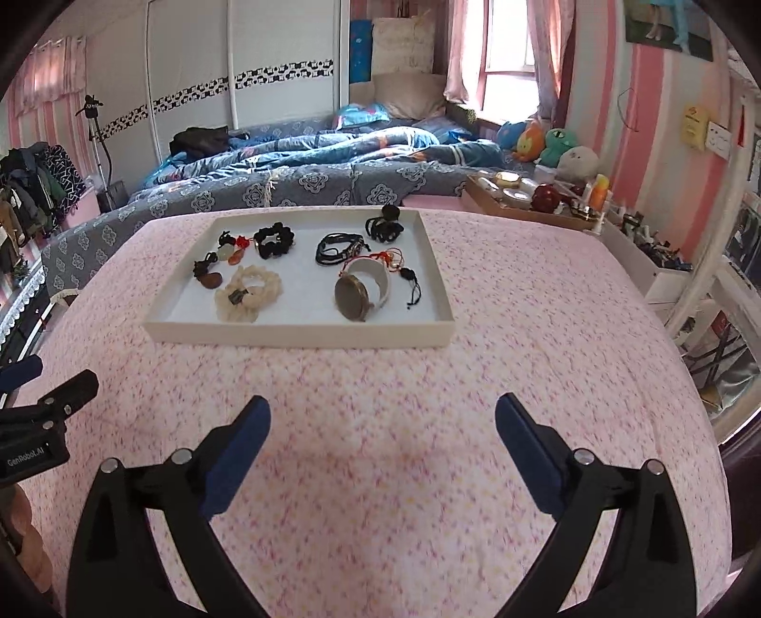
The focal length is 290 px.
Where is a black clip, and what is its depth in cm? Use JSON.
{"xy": [384, 224], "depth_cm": 39.5}
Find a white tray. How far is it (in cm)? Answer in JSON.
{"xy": [295, 335], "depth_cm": 25.6}
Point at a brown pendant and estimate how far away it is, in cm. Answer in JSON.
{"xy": [211, 281], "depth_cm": 32.9}
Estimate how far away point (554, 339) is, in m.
0.29
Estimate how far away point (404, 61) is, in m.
1.91
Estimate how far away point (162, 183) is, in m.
1.35
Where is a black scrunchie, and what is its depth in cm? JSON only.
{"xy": [275, 241], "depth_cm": 40.5}
